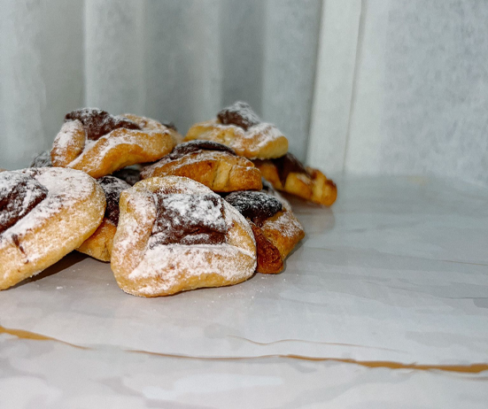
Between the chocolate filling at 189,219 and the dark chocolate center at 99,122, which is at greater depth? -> dark chocolate center
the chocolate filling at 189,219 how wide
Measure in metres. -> 0.03
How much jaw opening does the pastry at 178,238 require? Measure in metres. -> 0.07
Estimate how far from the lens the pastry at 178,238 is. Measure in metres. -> 0.36
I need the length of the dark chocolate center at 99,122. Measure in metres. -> 0.05
